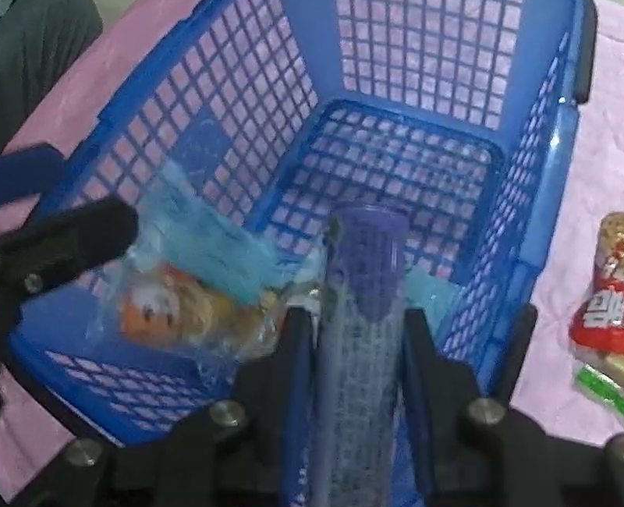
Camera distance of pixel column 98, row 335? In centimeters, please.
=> 18.3 cm
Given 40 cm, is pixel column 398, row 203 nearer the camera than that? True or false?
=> true
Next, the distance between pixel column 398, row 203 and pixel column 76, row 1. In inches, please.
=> 24.2 in
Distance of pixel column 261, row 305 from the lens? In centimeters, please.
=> 22.6 cm
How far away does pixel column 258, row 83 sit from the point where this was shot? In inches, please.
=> 10.0 in
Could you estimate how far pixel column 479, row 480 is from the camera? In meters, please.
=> 0.067 m
